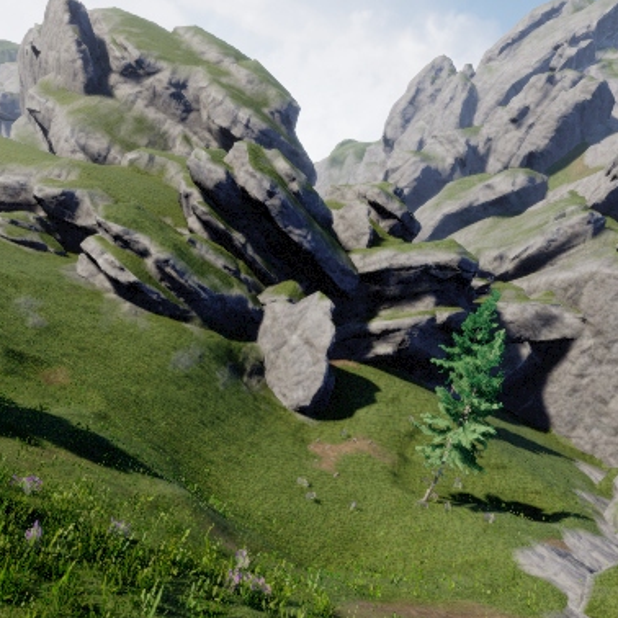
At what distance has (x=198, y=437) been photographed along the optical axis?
3101 centimetres

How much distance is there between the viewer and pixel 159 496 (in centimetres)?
2052

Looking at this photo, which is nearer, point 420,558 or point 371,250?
point 420,558

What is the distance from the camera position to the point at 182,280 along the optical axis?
40121 mm

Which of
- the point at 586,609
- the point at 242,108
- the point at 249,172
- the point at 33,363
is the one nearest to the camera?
the point at 586,609

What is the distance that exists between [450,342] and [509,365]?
6.86 meters

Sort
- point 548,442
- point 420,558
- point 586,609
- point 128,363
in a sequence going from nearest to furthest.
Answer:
point 586,609
point 420,558
point 128,363
point 548,442

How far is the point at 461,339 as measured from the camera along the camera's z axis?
1650 inches

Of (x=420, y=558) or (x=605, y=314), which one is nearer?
(x=420, y=558)

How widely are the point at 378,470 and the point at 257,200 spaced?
2361 centimetres

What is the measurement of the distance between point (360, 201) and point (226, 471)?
3180 cm

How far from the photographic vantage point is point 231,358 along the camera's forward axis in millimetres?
40182

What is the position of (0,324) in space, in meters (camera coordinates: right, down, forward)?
(-17.21, 0.79, 29.30)

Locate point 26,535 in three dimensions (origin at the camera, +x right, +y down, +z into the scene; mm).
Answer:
(-7152, 5698, 13536)

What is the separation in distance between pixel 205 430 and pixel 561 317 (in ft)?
125

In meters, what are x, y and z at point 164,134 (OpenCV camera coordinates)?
(-18.72, -22.64, 66.70)

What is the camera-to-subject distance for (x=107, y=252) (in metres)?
39.1

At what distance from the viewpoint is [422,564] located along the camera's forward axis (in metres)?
24.5

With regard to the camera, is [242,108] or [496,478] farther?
[242,108]

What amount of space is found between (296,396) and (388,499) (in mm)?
10980

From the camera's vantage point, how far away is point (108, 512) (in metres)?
17.2

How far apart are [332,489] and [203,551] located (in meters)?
14.6

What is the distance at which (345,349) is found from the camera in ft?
162
